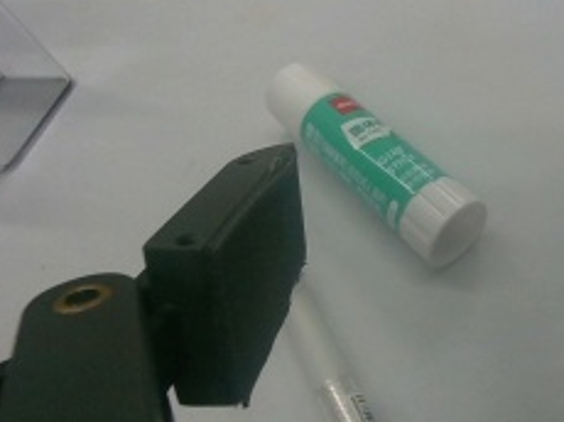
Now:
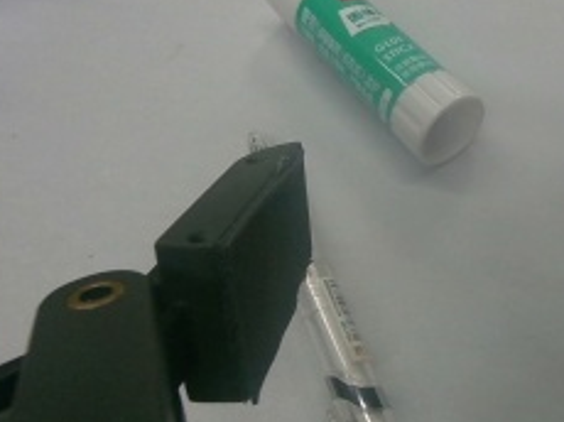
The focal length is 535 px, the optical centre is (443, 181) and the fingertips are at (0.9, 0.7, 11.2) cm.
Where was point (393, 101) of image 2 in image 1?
[400, 212]
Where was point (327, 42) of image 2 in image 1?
[332, 156]
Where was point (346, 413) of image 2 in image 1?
out of view
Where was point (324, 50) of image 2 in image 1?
[330, 163]
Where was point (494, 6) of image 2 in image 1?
[484, 96]
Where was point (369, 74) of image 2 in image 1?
[374, 186]
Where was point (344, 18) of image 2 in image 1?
[346, 132]
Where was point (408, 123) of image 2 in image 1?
[417, 233]
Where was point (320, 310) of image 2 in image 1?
out of view
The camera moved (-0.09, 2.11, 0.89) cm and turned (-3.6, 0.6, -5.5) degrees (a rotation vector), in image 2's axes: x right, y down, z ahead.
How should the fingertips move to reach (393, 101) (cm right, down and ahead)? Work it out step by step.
Match in image 1: (400, 212)
Lens distortion: small
Corrected for the turn = (400, 212) rotated by (3.6, -0.6, 5.5) degrees = (393, 174)
Shift in y = 174 - 101 = 73 px
Pixels from centre = 174 - 181 = -7 px
Depth = (focal length · move down - pixels from centre · move ahead) / shift = (535 · 2.11 - (-7) · 0.89) / 73 = (1128.85 - (-6.23)) / 73 = 1135.08 / 73 = 15.5 cm
Right of the camera = (x - centre x) · depth / focal length = (393 - 443) · 15.5 / 535 = -1.4 cm
Down from the camera = (y - centre y) · depth / focal length = (101 - 181) · 15.5 / 535 = -2.3 cm
From the fingertips = (right, down, depth) - fingertips = (-1.4, -2.3, 15.5) - (0.9, 0.7, 11.2) = (-2.3, -3.0, 4.3) cm
Would closing now pinch that exact spot? no
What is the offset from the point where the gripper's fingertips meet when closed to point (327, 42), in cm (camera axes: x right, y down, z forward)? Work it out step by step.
Match in image 1: (332, 156)
Lens distortion: small
Corrected for the turn = (332, 156) rotated by (3.6, -0.6, 5.5) degrees = (330, 111)
Shift in y = 111 - 42 = 69 px
Pixels from centre = 111 - 181 = -70 px
Depth = (focal length · move down - pixels from centre · move ahead) / shift = (535 · 2.11 - (-70) · 0.89) / 69 = (1128.85 - (-62.3)) / 69 = 1191.15 / 69 = 17.3 cm
Right of the camera = (x - centre x) · depth / focal length = (327 - 443) · 17.3 / 535 = -3.8 cm
Down from the camera = (y - centre y) · depth / focal length = (42 - 181) · 17.3 / 535 = -4.5 cm
From the fingertips = (right, down, depth) - fingertips = (-3.8, -4.5, 17.3) - (0.9, 0.7, 11.2) = (-4.7, -5.2, 6.1) cm
Would closing now pinch that exact spot? no
